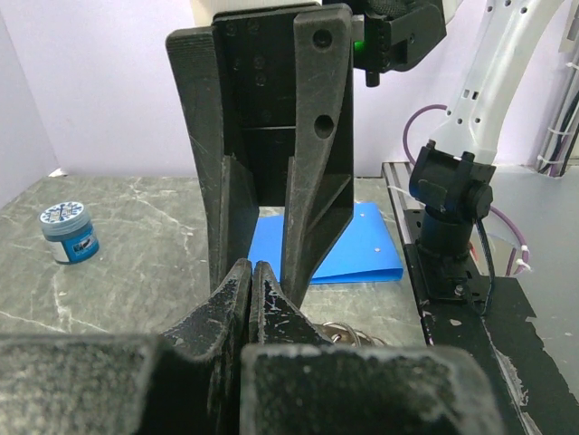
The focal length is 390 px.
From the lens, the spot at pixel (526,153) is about 76.1 centimeters away.
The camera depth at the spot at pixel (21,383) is 3.0 centimeters.
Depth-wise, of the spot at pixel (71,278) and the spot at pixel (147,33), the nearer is the spot at pixel (71,278).
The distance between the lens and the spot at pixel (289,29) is 16.0 centimeters.
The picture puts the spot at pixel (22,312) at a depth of 47.1 centimeters.
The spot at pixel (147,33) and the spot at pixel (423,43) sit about 58.5 centimeters from each other.
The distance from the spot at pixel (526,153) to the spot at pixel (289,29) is 75.3 centimeters.
